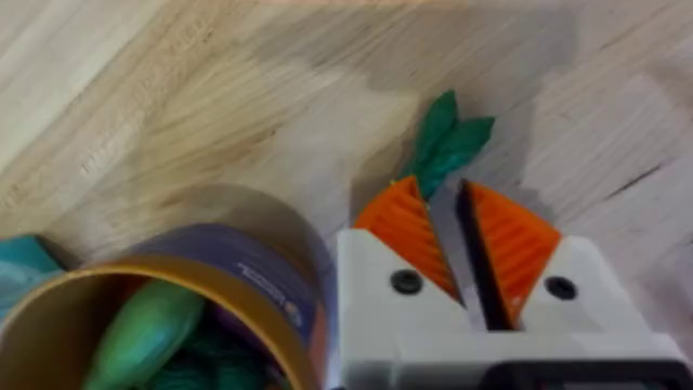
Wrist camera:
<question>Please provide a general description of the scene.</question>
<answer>A white gripper with orange ridged fingers is positioned above a light wooden surface, with a green leaf-shaped object just beyond its fingertips. To the left is a purplish-blue container with a yellowish-brown interior that holds several items, including a green elongated one. Part of a teal object is visible at the left edge.</answer>
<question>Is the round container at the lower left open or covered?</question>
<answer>The container is open at the top.</answer>
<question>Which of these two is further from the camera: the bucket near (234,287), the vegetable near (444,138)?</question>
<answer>vegetable</answer>
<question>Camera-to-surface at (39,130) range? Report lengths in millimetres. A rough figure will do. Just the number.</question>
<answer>241</answer>
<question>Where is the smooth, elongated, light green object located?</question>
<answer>Inside the round container</answer>
